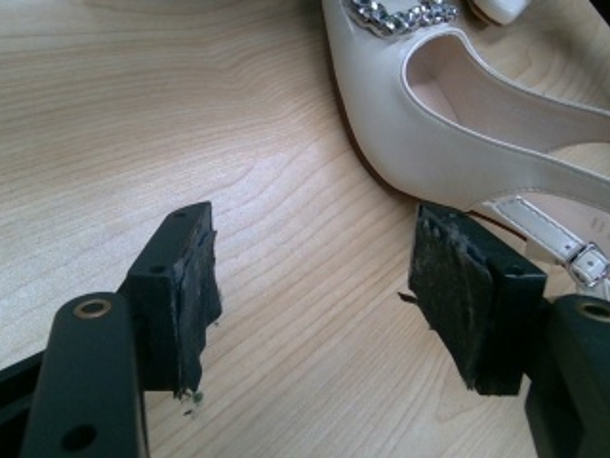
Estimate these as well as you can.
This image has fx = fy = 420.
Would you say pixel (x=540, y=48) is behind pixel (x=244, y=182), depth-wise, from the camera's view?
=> yes
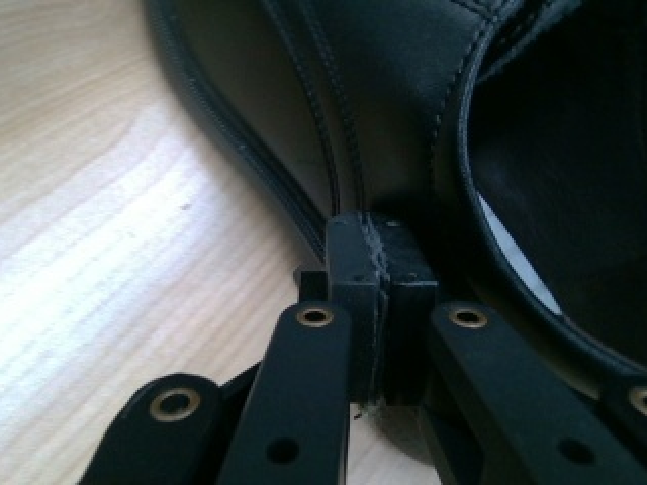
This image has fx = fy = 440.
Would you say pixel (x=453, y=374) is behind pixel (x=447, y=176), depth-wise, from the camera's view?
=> no
